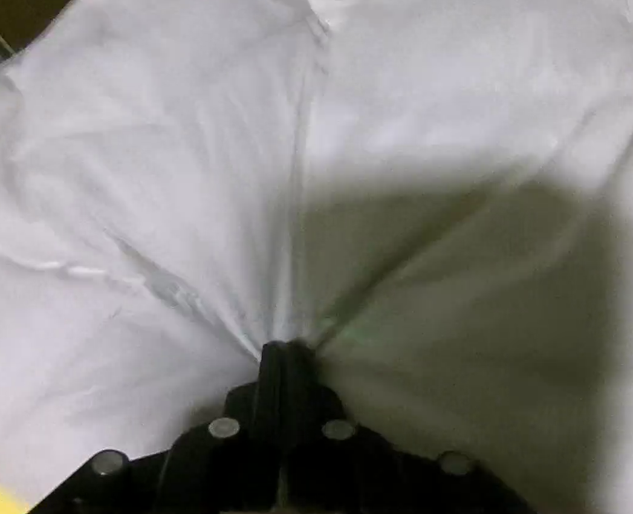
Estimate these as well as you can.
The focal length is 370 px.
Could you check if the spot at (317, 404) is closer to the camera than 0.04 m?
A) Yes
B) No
B
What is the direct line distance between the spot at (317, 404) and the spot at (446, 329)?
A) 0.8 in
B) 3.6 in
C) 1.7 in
C
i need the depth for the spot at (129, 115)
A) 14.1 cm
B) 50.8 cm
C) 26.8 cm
A
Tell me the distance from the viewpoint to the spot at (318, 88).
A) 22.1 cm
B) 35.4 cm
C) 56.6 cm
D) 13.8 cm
D
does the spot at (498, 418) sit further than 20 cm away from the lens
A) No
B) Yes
A
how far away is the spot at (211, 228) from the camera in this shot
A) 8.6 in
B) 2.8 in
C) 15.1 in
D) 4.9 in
D
